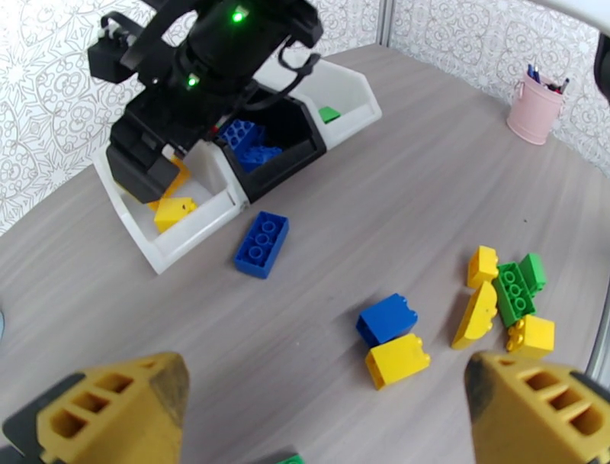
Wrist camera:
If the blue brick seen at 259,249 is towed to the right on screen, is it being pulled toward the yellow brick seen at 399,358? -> yes
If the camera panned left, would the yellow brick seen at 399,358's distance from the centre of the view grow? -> yes
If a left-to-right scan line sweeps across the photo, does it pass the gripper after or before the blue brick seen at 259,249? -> after
